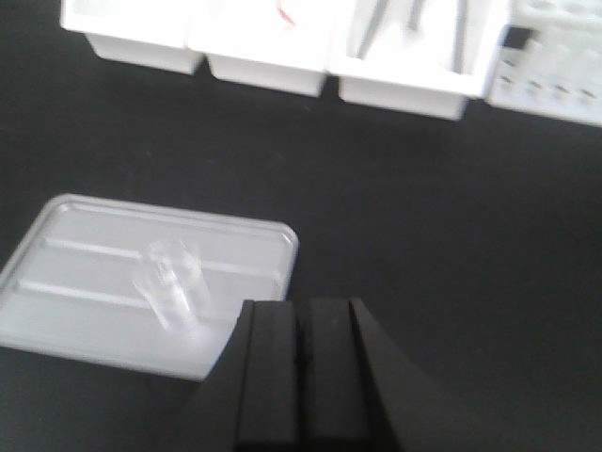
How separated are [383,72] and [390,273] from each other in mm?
207

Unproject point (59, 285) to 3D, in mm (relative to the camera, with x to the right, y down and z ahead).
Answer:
(-201, 62, 391)

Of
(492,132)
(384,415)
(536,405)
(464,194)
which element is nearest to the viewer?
(384,415)

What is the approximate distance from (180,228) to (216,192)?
5.4 centimetres

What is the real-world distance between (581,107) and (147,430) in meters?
0.52

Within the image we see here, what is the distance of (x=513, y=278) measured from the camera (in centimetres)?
39.5

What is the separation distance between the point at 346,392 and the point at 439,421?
2.0cm

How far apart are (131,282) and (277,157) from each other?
0.19 m

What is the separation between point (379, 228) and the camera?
1.404 ft

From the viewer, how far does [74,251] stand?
1.351ft

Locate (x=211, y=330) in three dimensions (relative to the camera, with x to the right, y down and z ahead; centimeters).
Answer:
(-7.0, 9.3, 36.4)

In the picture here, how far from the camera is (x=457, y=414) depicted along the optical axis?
7.0cm

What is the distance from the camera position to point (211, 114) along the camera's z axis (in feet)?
1.72

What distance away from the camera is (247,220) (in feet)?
1.40

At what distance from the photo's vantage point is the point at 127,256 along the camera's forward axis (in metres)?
0.41

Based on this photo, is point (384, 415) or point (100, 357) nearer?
point (384, 415)

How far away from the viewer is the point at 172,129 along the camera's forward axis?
1.674 ft

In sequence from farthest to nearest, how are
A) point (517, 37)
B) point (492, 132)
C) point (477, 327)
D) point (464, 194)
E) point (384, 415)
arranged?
point (517, 37) > point (492, 132) > point (464, 194) > point (477, 327) > point (384, 415)

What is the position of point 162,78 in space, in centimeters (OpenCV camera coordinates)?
(-16.8, -16.1, 56.6)

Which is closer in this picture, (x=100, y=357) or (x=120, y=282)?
(x=100, y=357)

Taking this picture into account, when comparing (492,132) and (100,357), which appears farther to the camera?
(492,132)

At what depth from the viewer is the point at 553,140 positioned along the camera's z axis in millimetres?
491

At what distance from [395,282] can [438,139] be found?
182 mm
